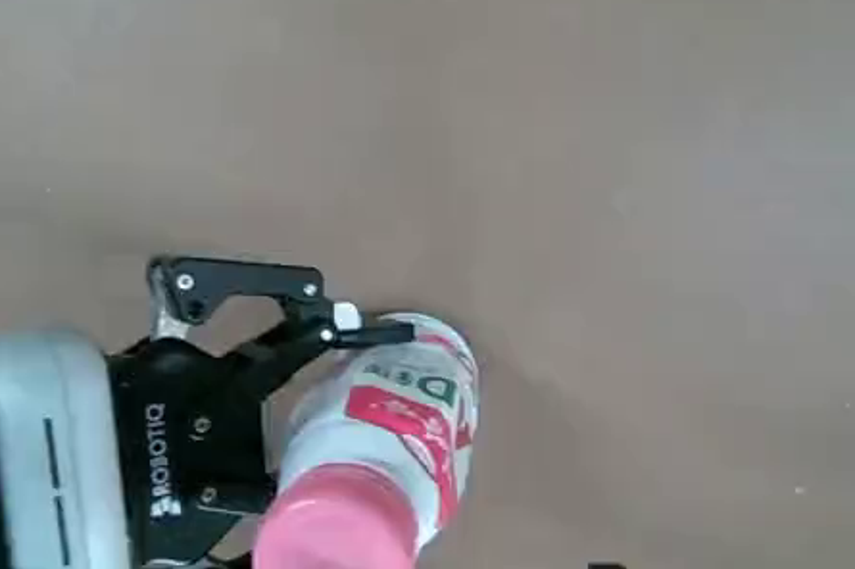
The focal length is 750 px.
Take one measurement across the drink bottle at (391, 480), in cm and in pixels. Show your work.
True size ≈ 5.7 cm
Opposite edges: (282, 452), (460, 499)
Apparent size = sqrt((460 - 282)^2 + (499 - 452)^2) = 184 px
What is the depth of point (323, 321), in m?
0.28
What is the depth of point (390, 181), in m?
0.36
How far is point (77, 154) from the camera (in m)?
0.38
